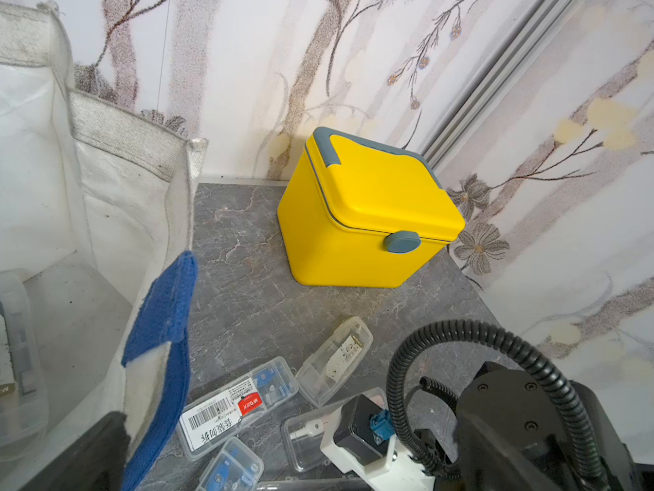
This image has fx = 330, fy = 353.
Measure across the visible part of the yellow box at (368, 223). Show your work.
Real size ≈ 19.6 cm
Opposite edges: (351, 286), (391, 147)
Apparent size = √((391 - 351)² + (286 - 147)²) = 145 px
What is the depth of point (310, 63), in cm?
47.8
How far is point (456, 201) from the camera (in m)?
0.724
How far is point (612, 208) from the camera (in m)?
0.518
